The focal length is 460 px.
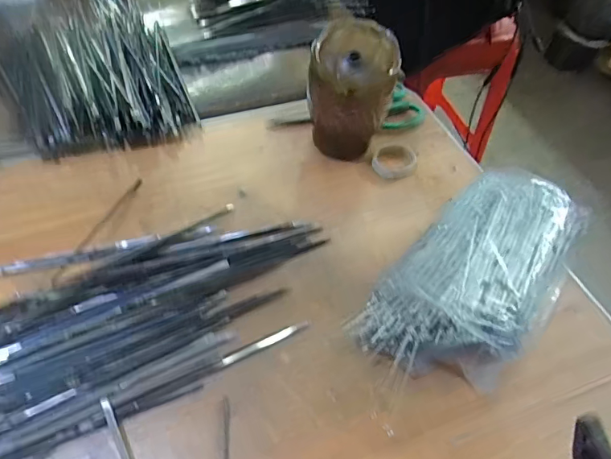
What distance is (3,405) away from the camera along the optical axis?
31.7cm

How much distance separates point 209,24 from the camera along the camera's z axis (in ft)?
2.093

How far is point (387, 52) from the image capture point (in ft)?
1.507

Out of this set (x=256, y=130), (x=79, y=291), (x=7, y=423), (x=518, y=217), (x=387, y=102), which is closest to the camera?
(x=7, y=423)

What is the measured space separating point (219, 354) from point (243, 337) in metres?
0.023

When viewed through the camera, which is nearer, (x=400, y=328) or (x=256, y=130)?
(x=400, y=328)

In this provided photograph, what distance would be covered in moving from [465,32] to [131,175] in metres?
0.770

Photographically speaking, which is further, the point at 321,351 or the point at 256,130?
the point at 256,130

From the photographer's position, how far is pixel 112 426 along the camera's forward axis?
1.029 feet

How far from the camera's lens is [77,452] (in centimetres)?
30.8

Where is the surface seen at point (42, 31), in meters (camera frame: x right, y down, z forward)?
(-0.295, -0.222, 0.531)

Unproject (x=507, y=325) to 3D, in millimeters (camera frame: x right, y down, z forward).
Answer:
(153, 73, 345)

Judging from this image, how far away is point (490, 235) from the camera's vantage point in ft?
1.335

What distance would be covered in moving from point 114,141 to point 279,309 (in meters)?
0.264

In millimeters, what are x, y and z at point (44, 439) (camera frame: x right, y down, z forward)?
(-177, 142, 311)

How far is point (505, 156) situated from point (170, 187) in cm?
142.6

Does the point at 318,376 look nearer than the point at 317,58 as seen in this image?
Yes

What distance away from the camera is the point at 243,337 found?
36.7cm

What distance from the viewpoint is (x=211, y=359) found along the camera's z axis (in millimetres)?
354

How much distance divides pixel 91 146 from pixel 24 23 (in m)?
0.192

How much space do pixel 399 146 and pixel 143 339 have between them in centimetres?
33.6

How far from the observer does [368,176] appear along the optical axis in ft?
1.637

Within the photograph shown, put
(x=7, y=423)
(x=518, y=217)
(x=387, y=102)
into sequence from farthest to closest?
1. (x=387, y=102)
2. (x=518, y=217)
3. (x=7, y=423)
